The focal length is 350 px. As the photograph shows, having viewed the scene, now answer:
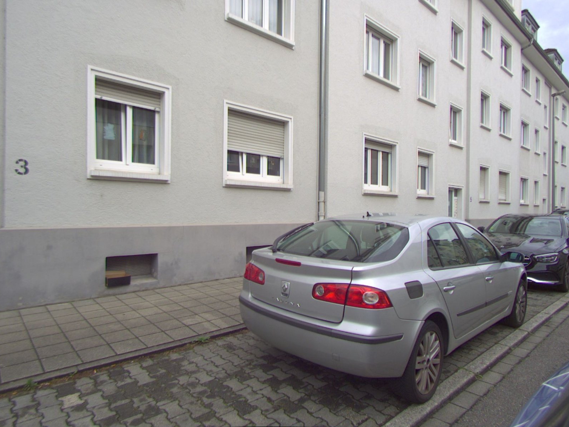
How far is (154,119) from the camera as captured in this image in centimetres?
601

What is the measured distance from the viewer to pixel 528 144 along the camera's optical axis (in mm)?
20647

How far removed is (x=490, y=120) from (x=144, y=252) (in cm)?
1613

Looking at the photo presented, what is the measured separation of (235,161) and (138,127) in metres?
2.12

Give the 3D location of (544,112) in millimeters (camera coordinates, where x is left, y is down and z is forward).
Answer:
(-16428, -6138, 23011)

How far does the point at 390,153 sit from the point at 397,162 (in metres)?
0.33

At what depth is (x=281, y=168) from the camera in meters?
8.06

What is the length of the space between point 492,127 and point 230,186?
14.0 meters

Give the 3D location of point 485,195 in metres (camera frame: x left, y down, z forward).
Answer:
(-8.91, -0.76, 16.06)

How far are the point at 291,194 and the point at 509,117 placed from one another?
1564cm

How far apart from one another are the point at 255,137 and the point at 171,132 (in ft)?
6.51

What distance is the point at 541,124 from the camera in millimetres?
22597

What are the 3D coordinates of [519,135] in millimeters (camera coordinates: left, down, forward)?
(-12218, -3890, 18877)

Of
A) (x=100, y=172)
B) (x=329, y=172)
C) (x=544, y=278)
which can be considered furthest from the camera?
(x=329, y=172)

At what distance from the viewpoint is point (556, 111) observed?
2514 cm

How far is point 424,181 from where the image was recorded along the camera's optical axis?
495 inches

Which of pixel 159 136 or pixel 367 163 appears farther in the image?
pixel 367 163

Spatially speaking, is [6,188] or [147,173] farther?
[147,173]

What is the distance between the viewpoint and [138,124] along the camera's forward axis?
605 cm

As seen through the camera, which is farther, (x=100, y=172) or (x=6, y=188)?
(x=100, y=172)

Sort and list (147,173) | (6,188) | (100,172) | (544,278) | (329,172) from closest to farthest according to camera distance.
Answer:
(6,188) → (100,172) → (147,173) → (544,278) → (329,172)

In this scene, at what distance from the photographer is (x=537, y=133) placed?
22.8 m

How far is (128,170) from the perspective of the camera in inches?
225
